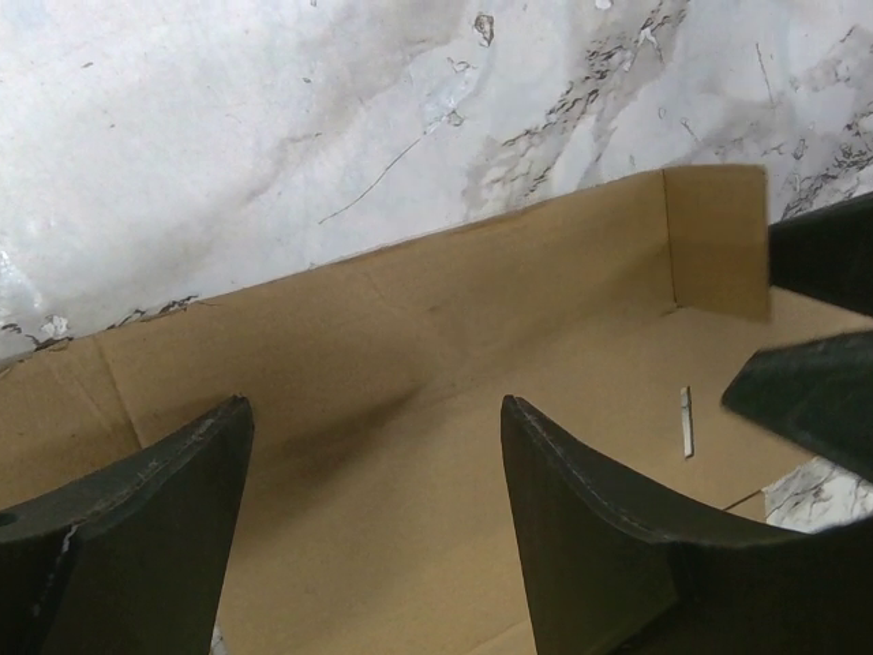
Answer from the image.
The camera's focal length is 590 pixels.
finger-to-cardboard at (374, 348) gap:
2.2 centimetres
